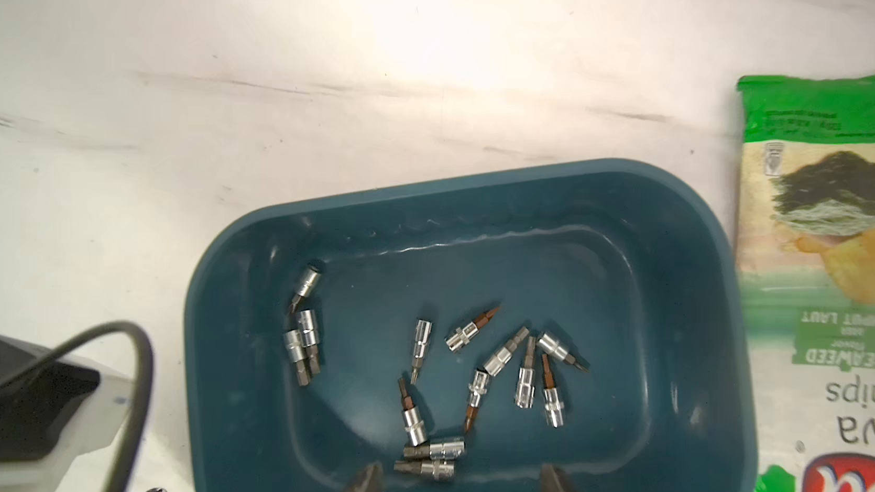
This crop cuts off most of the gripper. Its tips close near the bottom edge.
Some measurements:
gripper approach offset of the chips bag seen at x=868, y=244 ... 11.2 cm
Wrist-cam up/down from the gripper's centerline toward the chips bag seen at x=868, y=244 ... up
the chips bag seen at x=868, y=244 side relative to gripper (left/right) ... right
